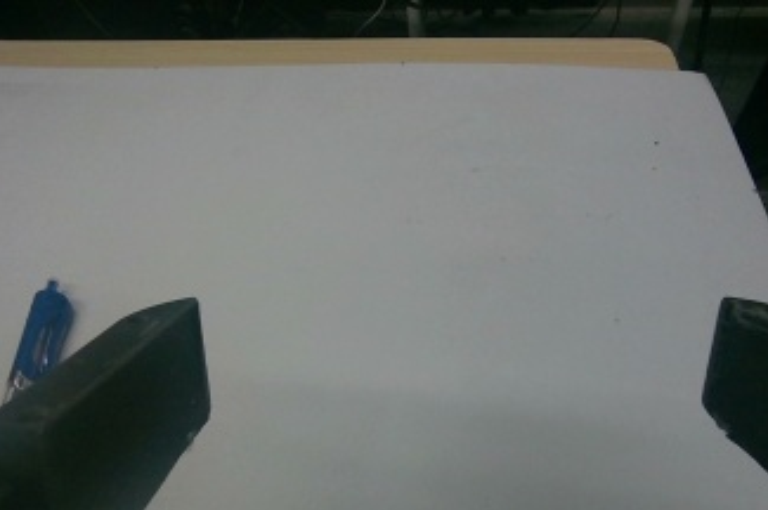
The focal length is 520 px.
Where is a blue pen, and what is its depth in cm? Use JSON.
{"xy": [50, 317], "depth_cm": 22.3}
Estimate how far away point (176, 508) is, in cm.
16.9
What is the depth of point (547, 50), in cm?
39.7
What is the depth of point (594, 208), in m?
0.246
